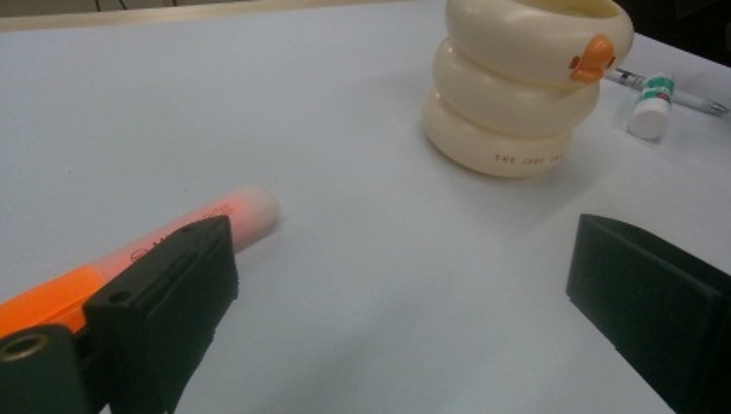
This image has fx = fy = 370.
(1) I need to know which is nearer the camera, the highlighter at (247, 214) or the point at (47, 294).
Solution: the point at (47, 294)
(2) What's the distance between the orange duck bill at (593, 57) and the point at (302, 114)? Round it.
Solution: 0.18 m
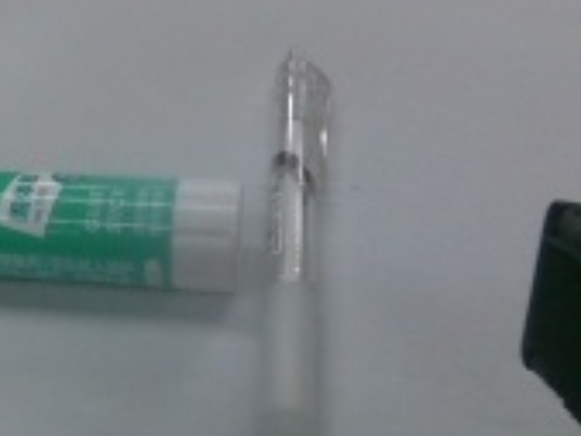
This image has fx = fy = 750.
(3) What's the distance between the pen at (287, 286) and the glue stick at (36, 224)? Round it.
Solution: 0.06 m
